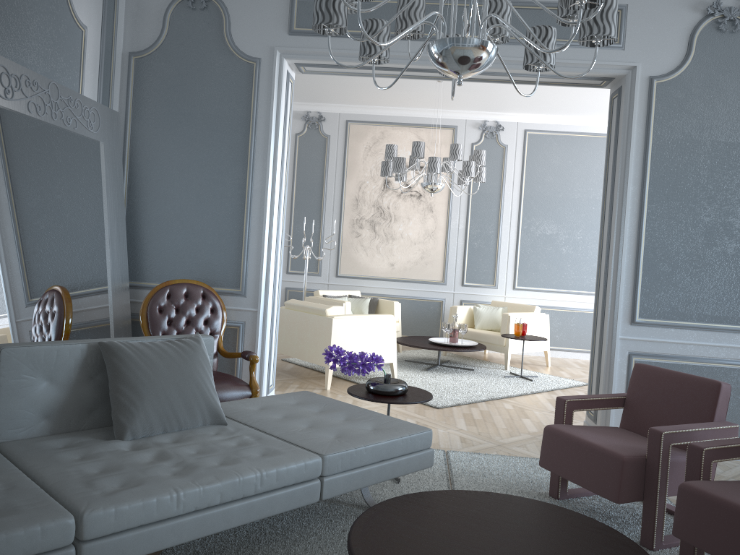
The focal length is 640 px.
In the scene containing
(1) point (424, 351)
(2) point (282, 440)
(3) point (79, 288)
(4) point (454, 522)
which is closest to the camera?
(4) point (454, 522)

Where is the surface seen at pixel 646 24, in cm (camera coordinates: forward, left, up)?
(370, -159, 140)

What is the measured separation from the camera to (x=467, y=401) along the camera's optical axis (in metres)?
4.71

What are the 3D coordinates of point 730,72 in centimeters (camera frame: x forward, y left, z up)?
(367, -206, 111)

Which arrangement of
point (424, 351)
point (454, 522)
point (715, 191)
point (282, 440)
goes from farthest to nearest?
point (424, 351), point (715, 191), point (282, 440), point (454, 522)

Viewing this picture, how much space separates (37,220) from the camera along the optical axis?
117 inches

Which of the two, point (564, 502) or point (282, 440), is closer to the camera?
point (282, 440)

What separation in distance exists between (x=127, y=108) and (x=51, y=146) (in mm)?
883

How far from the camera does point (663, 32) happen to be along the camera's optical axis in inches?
145

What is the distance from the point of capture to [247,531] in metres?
2.34

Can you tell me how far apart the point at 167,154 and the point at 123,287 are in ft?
2.79

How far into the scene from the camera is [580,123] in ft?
23.9

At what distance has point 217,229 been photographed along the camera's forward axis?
3.90 meters

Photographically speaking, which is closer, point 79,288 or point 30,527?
point 30,527

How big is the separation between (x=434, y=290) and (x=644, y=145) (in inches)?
155

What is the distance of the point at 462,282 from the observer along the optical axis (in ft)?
24.3

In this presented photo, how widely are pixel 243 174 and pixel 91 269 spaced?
1.03 metres

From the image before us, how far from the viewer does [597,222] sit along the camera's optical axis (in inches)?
287

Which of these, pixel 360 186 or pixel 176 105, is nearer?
pixel 176 105

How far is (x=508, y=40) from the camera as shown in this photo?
2.52 m

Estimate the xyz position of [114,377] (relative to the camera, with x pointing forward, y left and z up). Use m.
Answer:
(2.21, 0.88, -0.38)

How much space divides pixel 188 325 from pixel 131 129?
1.28 m

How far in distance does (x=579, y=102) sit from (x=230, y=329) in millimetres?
4530
